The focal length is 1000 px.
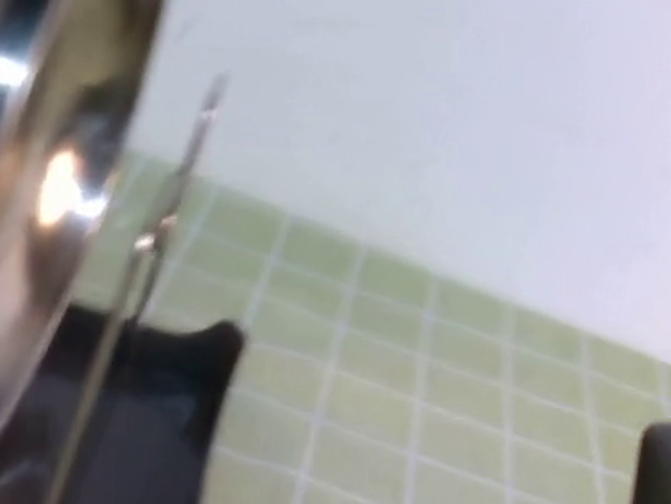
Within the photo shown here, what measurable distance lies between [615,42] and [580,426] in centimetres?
19.9

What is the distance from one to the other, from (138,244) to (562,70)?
240 mm

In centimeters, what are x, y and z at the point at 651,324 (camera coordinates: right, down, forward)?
(18.6, 4.2, 60.0)

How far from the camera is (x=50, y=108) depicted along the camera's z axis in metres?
0.39

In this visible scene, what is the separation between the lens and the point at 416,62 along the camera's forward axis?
1.784 ft

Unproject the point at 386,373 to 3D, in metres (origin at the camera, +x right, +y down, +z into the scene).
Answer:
(0.026, 0.062, 0.510)

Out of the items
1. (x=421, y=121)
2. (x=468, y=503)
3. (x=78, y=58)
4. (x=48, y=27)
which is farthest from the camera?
(x=421, y=121)

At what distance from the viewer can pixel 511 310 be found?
1.955 ft

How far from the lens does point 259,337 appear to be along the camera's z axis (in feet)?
1.64

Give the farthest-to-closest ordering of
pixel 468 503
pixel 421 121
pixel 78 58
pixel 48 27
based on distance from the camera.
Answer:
1. pixel 421 121
2. pixel 468 503
3. pixel 78 58
4. pixel 48 27

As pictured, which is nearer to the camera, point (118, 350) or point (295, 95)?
point (118, 350)

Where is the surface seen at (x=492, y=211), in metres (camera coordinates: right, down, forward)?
(0.090, -0.023, 0.580)

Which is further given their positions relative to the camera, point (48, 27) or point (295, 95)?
point (295, 95)

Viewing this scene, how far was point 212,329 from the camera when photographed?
0.44 metres

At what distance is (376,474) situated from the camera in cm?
45.0

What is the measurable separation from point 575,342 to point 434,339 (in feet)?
0.32

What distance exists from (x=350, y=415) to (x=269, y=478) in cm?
6.3

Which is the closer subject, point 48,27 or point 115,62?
point 48,27

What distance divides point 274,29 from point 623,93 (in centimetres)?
19.0

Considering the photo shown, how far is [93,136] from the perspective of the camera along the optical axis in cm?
40.6

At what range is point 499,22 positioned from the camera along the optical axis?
20.70 inches

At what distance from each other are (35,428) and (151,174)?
210mm

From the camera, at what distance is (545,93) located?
54.1 cm
